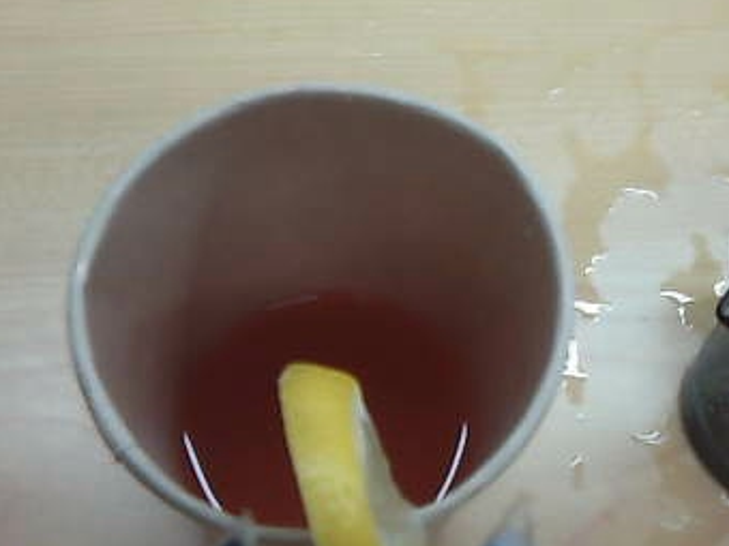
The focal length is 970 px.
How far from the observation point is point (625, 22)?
30.0cm

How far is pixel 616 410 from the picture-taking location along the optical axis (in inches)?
9.27

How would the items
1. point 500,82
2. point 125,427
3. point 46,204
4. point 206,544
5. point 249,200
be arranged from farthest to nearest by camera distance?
1. point 500,82
2. point 46,204
3. point 206,544
4. point 249,200
5. point 125,427

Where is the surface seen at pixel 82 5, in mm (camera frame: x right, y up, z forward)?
(-84, 80, 295)

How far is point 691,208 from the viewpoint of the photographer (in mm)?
265

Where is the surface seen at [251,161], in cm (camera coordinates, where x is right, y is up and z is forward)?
(-1.9, 1.9, 16.8)

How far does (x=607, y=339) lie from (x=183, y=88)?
0.138 metres

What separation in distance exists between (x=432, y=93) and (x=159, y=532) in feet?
0.461

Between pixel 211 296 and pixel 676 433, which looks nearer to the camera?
pixel 211 296

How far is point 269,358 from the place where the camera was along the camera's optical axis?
21.1 centimetres

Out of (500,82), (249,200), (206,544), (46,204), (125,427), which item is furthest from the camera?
(500,82)

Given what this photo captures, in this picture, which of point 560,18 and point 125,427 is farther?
point 560,18

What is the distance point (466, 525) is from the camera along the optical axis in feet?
0.727

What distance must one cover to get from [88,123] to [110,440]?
0.159m

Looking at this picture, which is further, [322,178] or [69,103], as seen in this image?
[69,103]

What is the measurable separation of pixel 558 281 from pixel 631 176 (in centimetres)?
13.4

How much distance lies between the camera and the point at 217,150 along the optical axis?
163 millimetres

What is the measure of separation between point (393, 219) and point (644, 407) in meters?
0.091

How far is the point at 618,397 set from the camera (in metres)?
0.237

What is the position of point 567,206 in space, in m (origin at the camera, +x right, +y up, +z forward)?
(0.056, 0.018, 0.264)

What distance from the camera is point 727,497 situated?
0.739 ft

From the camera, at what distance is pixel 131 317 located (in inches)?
6.34
